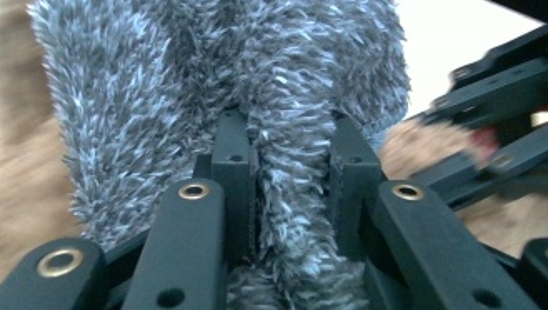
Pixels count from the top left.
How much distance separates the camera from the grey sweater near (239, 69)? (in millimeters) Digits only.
98
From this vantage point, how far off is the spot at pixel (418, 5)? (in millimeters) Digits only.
333
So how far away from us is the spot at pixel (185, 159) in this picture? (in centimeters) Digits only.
11.0
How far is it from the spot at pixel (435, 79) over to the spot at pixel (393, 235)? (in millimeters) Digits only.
246
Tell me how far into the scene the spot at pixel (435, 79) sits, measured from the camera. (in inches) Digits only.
11.0
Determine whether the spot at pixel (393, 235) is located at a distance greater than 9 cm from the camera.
nope
